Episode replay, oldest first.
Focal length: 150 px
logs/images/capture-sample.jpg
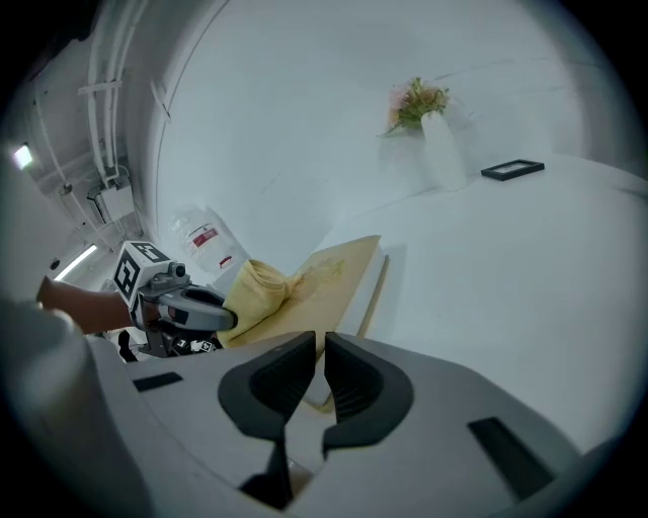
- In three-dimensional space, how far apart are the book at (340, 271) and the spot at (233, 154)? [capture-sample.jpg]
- ~33.2 in
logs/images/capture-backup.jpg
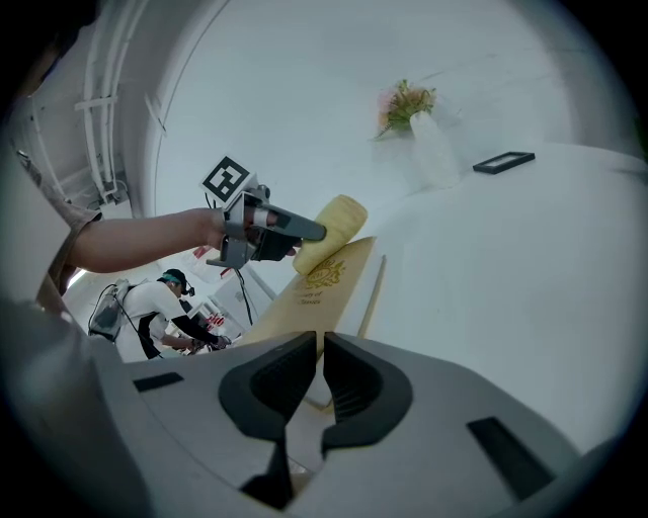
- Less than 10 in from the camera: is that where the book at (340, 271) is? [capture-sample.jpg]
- yes
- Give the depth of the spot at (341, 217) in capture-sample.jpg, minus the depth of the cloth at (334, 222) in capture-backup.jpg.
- 14.6 in
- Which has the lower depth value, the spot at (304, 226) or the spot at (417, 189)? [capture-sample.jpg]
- the spot at (417, 189)
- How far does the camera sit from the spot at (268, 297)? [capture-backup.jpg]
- ~44.3 in
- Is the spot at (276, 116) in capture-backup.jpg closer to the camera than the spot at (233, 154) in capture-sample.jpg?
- yes
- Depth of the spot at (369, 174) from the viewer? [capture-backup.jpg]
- ~18.8 in
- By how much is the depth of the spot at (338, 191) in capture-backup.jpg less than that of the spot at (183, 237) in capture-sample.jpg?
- 9.6 in
